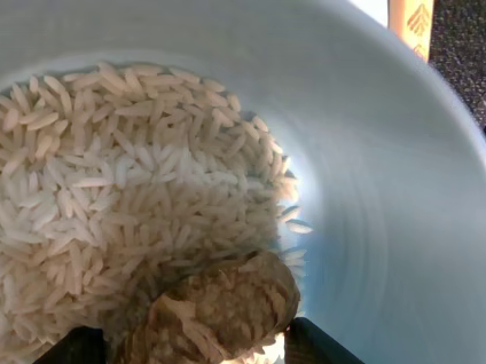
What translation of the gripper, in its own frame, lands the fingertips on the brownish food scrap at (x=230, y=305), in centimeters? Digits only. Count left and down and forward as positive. [-0.9, -1.6, -0.6]
